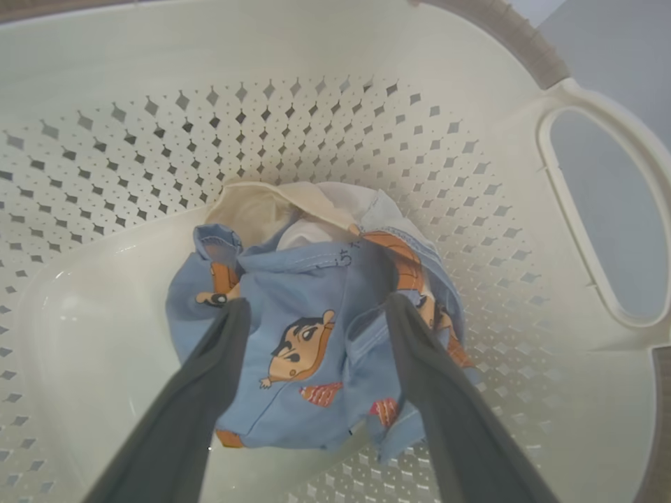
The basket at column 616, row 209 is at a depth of 31 cm.
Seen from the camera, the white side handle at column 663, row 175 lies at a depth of 11 cm.
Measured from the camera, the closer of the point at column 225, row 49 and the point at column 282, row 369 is the point at column 225, row 49.
